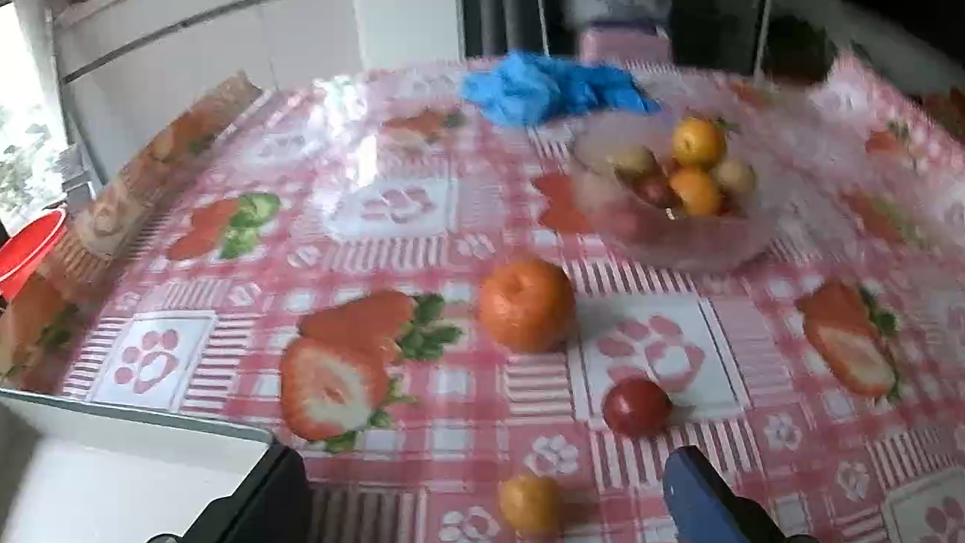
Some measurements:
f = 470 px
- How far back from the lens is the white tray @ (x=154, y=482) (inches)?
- 6.0 inches
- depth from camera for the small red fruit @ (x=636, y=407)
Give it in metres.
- 0.159 metres
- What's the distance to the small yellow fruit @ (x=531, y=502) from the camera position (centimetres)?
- 13.6 centimetres
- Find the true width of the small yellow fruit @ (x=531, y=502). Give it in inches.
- 0.8 inches
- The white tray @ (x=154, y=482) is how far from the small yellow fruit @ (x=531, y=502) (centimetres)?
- 15.7 centimetres
